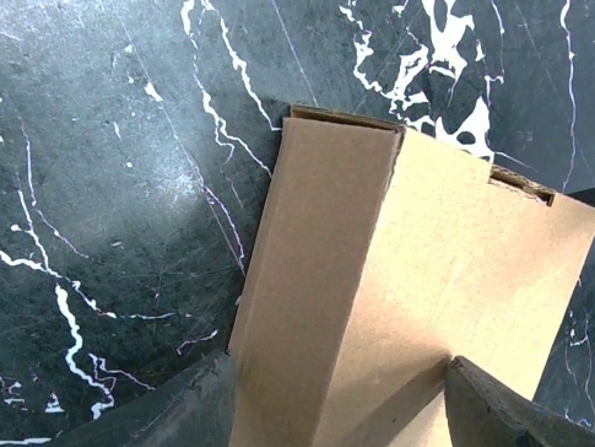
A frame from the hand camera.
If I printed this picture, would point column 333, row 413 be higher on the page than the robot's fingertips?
no
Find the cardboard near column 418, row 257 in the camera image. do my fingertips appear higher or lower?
lower
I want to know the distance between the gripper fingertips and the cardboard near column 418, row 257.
approximately 41 mm
